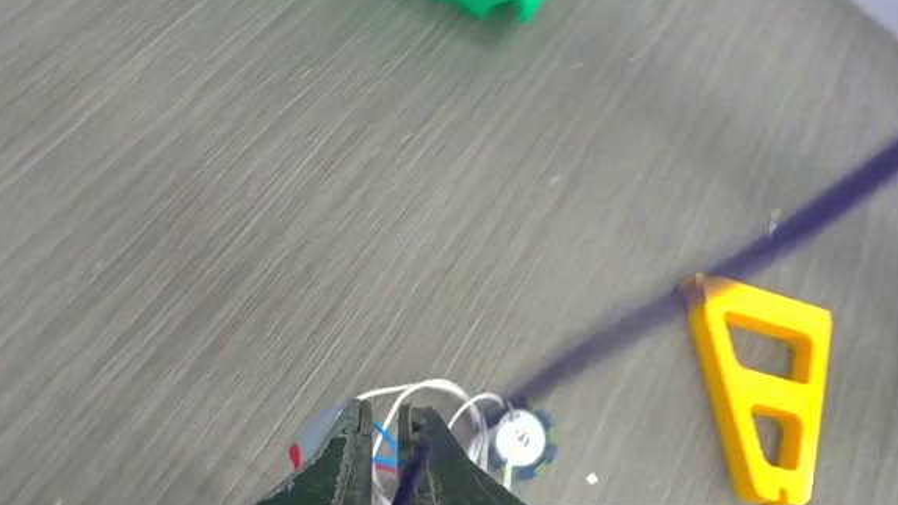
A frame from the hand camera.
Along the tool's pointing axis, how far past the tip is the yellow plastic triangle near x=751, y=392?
132 mm
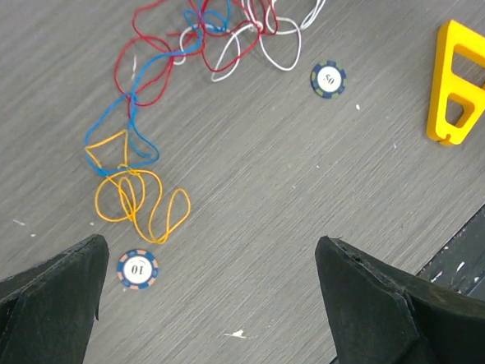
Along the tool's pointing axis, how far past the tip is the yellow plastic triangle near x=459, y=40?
302 mm
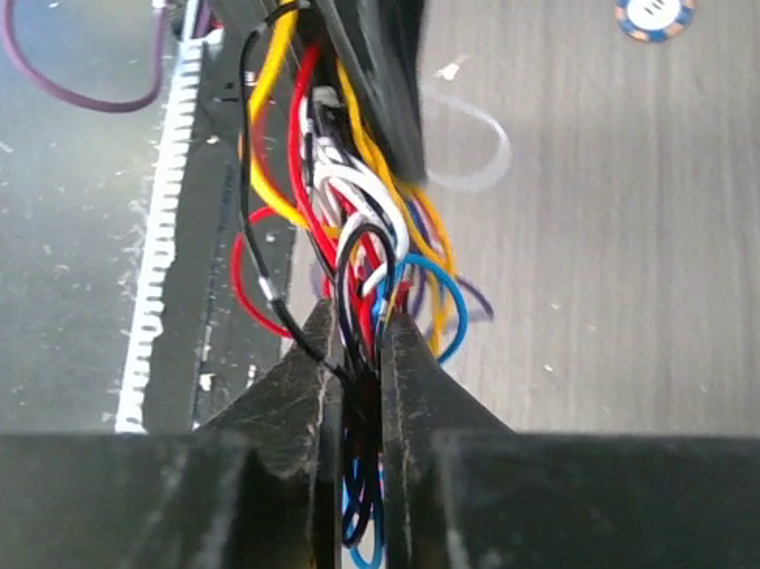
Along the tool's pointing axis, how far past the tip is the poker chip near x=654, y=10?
273 mm
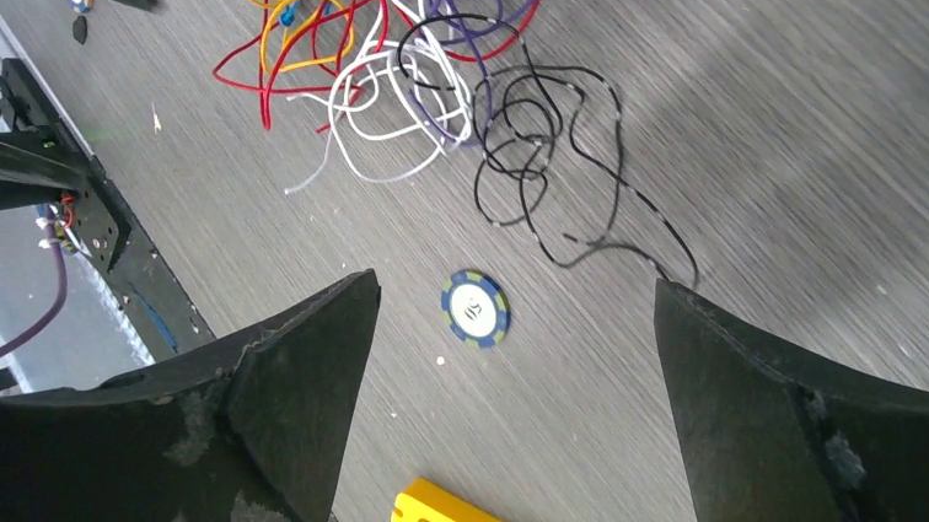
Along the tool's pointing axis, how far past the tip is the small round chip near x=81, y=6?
286 mm
